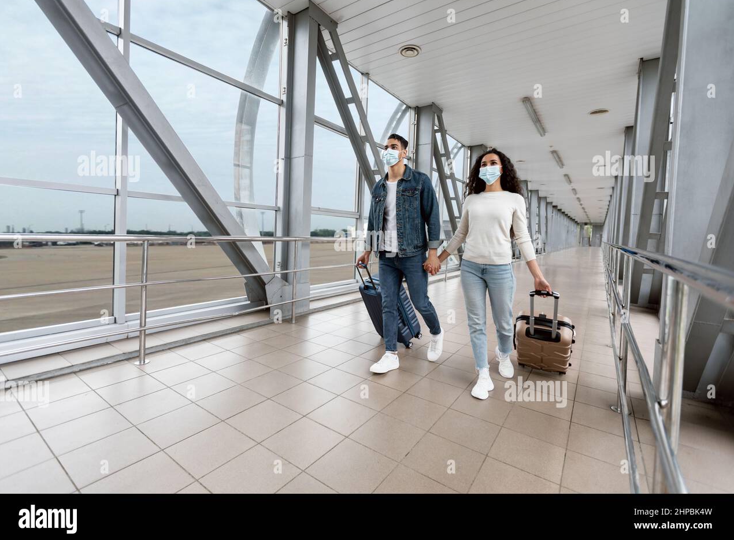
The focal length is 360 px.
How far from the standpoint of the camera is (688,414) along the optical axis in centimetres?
211

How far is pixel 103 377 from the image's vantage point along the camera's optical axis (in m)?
2.37

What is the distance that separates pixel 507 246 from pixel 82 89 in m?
3.64

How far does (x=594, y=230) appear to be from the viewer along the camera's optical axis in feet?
146

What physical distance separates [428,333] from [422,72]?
4431mm

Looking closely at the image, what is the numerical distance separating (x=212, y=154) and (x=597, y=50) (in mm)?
5168

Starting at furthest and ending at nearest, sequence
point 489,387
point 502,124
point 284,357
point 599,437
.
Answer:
point 502,124 > point 284,357 > point 489,387 > point 599,437

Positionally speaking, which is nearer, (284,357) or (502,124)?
(284,357)

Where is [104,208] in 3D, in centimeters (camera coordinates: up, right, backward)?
(53, -226, -307)

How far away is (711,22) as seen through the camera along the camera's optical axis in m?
2.08

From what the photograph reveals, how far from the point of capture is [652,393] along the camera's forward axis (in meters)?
0.99

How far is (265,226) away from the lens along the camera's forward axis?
14.9ft

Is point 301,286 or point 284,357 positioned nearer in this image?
point 284,357

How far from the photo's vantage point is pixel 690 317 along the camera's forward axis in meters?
2.08

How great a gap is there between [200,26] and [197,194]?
1.91 metres

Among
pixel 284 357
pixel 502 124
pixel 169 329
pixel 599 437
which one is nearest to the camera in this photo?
pixel 599 437

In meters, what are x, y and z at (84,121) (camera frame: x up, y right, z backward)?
(1.26, -2.40, -3.03)

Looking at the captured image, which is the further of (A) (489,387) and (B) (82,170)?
(B) (82,170)

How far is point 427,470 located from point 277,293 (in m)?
2.95

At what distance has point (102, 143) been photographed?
3051 mm

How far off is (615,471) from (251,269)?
11.0ft

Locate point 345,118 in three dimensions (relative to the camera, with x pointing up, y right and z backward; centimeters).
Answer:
(209, -29, -493)

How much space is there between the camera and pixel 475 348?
2.30 metres
